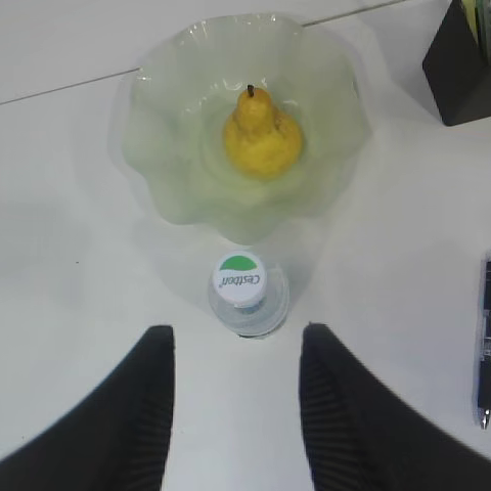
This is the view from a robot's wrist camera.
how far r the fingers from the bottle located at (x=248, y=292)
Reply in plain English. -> About 16.8 centimeters from the bottle located at (x=248, y=292).
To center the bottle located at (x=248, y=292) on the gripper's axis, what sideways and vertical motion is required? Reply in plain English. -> The gripper should go 0.9 centimeters right and 6.4 centimeters down.
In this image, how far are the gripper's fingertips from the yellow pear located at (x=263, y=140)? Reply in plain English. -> Distance is 32.9 centimeters.
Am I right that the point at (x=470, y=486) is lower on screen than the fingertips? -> Yes.
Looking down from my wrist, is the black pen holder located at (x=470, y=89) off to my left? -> No.
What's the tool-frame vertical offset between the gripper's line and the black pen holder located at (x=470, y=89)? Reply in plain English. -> Estimate: 3.0 centimeters up.
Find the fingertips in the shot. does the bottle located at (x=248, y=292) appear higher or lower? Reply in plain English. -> The bottle located at (x=248, y=292) is higher in the shot.
